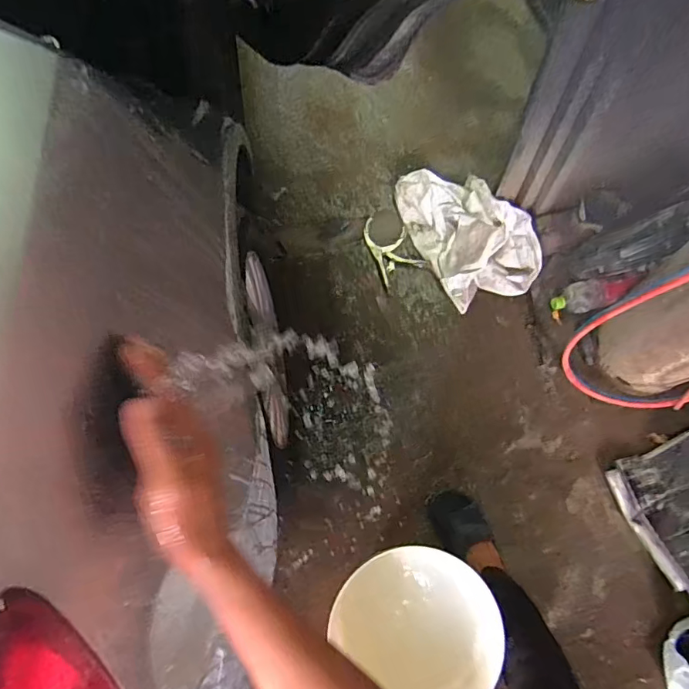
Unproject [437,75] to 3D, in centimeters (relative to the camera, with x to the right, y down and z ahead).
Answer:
(27.9, -79.0, 162.8)

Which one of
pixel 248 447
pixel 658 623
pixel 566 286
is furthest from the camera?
pixel 566 286

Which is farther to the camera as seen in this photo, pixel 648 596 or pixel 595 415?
pixel 595 415

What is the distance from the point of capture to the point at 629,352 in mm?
1179

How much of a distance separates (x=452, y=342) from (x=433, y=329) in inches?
2.46

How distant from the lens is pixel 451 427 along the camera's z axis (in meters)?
1.31

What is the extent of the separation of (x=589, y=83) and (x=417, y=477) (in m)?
0.89

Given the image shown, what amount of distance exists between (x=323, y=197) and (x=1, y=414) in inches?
47.63

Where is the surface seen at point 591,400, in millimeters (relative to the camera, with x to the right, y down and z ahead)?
(621, 146, 1261)

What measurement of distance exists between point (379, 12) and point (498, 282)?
724mm

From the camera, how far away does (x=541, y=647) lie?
789 mm

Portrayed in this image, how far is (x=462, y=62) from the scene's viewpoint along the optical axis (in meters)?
1.55

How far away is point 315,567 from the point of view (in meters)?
1.14

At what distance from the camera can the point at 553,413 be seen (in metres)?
1.28

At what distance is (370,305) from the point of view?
138.3 centimetres

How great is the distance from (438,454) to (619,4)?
0.95m

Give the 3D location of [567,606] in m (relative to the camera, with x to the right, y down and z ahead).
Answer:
(0.536, 0.631, 1.141)

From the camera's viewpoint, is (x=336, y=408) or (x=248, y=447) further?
(x=336, y=408)

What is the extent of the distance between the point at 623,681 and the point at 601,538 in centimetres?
31.1

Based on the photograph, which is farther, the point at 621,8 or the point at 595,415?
the point at 595,415

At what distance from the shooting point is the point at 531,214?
1.37 metres

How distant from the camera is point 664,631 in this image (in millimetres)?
1048

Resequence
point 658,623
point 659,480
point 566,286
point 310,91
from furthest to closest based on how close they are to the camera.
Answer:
point 310,91 > point 566,286 > point 659,480 > point 658,623
